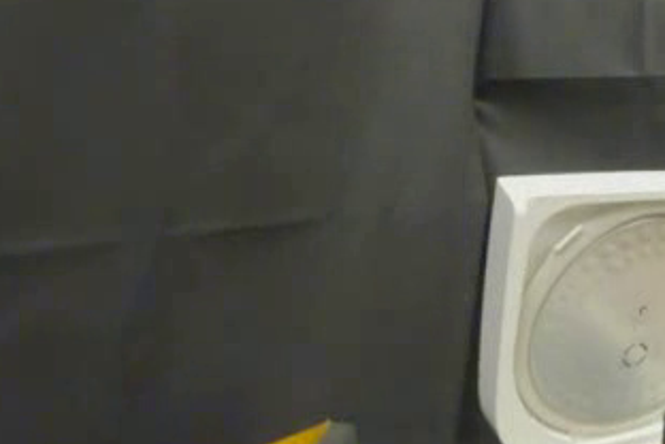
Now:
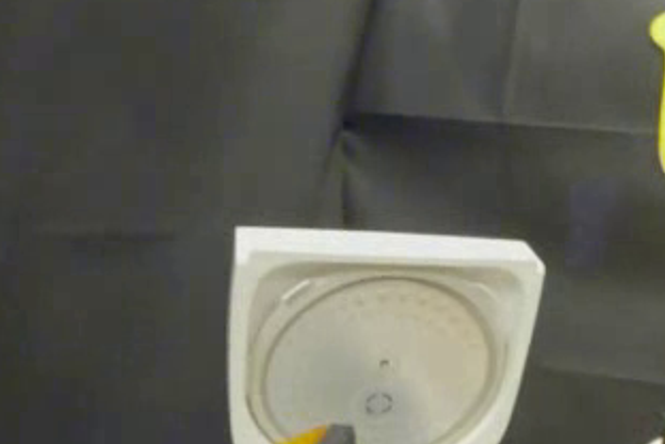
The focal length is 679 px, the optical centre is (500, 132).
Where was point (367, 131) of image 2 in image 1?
[502, 98]
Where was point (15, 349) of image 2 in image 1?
[172, 352]
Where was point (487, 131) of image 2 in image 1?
[631, 87]
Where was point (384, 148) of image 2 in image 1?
[522, 114]
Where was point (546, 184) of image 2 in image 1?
out of view
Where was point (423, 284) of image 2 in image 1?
out of view
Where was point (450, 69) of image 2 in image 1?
[584, 29]
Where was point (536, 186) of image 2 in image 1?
out of view
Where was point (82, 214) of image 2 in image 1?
[234, 201]
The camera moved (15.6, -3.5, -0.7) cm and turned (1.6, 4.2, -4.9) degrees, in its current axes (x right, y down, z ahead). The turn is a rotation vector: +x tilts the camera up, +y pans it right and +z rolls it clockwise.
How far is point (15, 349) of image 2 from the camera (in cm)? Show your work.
Same point in image 1: (172, 352)
Lens distortion: too large to triangulate
Depth: about 66.5 cm
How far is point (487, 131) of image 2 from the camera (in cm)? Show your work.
Same point in image 1: (631, 87)
Lens distortion: too large to triangulate
Depth: about 108.5 cm
